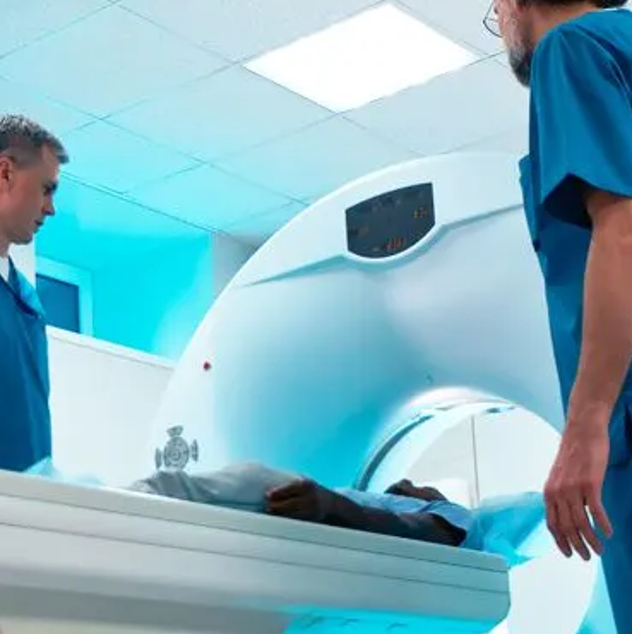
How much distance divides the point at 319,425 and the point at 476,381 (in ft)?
0.87

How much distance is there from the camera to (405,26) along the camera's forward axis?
436cm

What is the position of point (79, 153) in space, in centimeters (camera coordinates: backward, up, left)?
(-509, 54, 78)

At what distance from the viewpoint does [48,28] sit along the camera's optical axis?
4.24 meters

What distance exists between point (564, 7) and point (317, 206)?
819 millimetres

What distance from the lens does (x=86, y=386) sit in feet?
13.6

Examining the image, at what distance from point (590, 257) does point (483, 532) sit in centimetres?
73

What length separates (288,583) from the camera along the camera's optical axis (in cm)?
151

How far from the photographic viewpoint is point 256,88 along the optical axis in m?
4.66

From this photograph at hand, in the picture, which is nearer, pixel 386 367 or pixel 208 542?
pixel 208 542

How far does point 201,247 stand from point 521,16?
4329mm

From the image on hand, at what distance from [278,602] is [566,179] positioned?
0.51m

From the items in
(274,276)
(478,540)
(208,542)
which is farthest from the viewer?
(274,276)

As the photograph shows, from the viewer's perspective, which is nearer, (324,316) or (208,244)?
(324,316)

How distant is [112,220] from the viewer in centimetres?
566

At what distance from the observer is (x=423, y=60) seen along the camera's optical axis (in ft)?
15.0

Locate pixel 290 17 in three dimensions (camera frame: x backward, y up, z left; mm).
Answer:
(-4244, 827, 68)

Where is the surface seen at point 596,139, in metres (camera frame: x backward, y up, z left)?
(-1.38, 0.16, -0.26)

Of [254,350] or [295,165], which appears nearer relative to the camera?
[254,350]

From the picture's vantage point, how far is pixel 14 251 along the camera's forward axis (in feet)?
15.9

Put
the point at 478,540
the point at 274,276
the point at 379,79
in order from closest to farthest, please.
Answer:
the point at 478,540
the point at 274,276
the point at 379,79

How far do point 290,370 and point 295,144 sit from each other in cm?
296

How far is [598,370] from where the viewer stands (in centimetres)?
133
